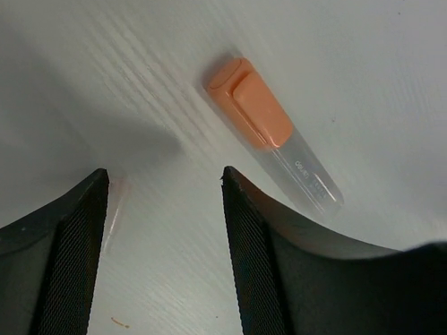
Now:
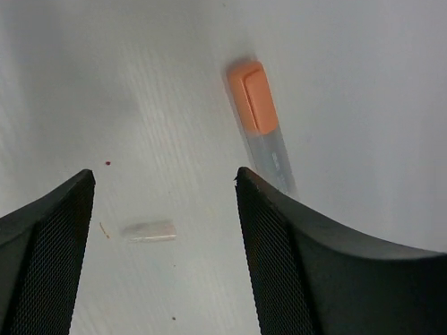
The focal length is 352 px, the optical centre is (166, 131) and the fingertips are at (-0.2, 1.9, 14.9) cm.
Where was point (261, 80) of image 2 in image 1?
[254, 83]
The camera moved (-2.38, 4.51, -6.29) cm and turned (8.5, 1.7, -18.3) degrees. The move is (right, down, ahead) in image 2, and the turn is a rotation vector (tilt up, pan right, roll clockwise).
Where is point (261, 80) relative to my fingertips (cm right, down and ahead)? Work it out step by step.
Match in image 1: (254, 83)
Lens distortion: small
Corrected for the turn = (254, 83) rotated by (-8.5, -1.7, 18.3) degrees = (245, 163)
Parallax in y = 163 − 80 = 83 px
Pixels from centre = 163 − 131 = 32 px
Depth = (focal length × move down − pixels from centre × move ahead) / parallax = (352 × 4.51 − 32 × (-6.29)) / 83 = (1587.52 − (-201.28)) / 83 = 1788.8 / 83 = 21.6 cm
Right of the camera = (x − centre x) × depth / focal length = (261 − 166) × 21.6 / 352 = 5.8 cm
Down from the camera = (y − centre y) × depth / focal length = (80 − 131) × 21.6 / 352 = -3.1 cm
From the fingertips = (right, down, depth) − fingertips = (5.8, -3.1, 21.6) − (-0.2, 1.9, 14.9) = (6.0, -5.0, 6.7) cm
Between the fingers? no
